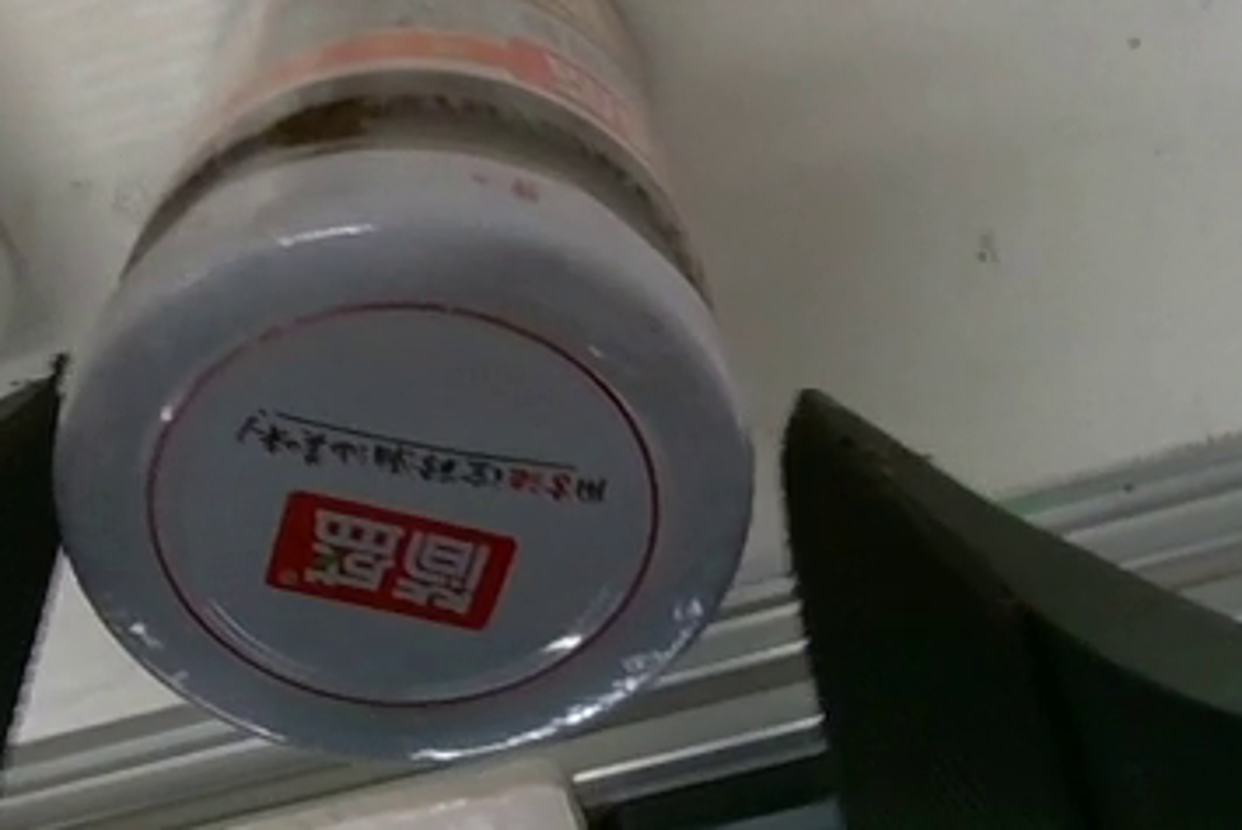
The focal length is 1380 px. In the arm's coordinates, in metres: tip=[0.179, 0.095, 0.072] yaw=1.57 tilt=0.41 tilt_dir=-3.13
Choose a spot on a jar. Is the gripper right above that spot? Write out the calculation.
Jar: pixel (407, 467)
Where the gripper would land: (425, 422)
Error right in the image ≈ 0.000 m
Error up in the image ≈ 0.014 m (measured in the arm's xy plane; from this camera angle, the point appears below the landing spot)
Image right, in the arm's axes = (cos(yaw), sin(yaw)) = (cos(1.57), sin(1.57)) = (0.001, 1.000)
Image up, in the arm's axes = (-sin(yaw), cos(yaw)) = (-1.000, 0.001)
Move = error right · image right + error up · image up = 0.000 · (0.001, 1.000) + 0.014 · (-1.000, 0.001) = (-0.014, 0.000) m
Target = tip + move = (0.179, 0.095) + (-0.014, 0.000) = (0.165, 0.095) m
Distance to move = √((-0.014)² + 0.000²) = 0.014 m
Lined up (within 0.02 m)? 0.014 < 0.02, so yes
